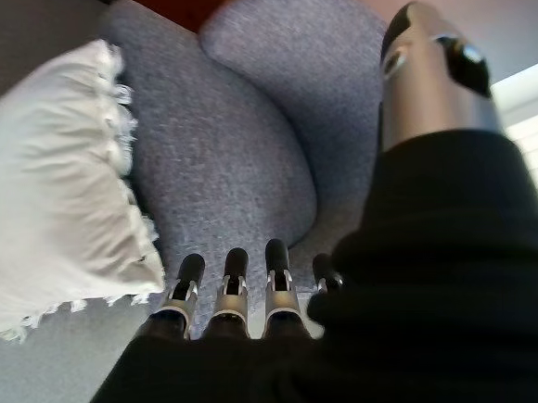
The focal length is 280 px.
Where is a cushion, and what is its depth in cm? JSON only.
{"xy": [44, 210], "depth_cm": 37.2}
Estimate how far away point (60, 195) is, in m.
0.379
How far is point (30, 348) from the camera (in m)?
0.561
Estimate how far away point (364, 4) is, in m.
0.765
